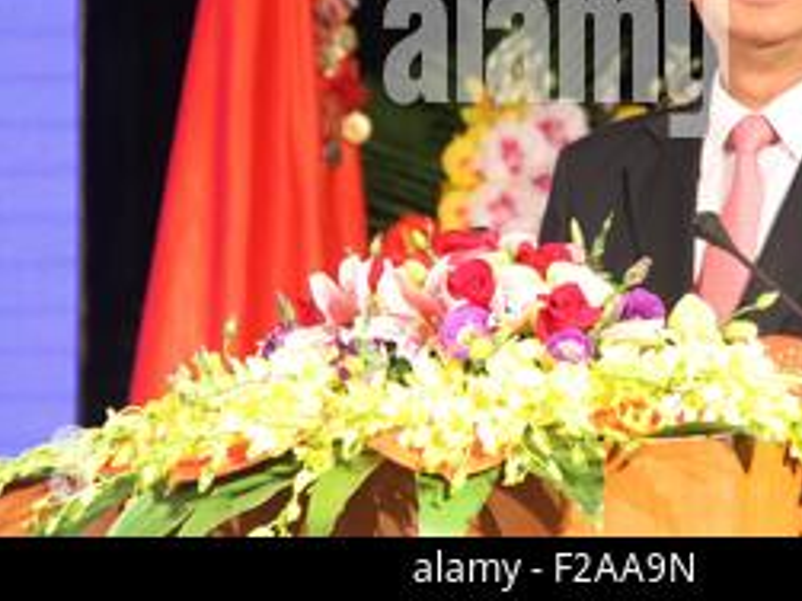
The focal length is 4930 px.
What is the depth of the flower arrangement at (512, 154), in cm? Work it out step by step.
Opposite edges: (439, 224), (583, 109)
True span ~ 27.0 cm
Span in the image = sqrt((583 - 439)**2 + (224 - 109)**2) = 184 px
Depth = focal length * true span / span in the image = 4930 * 27.0 / 184 = 723.4 cm
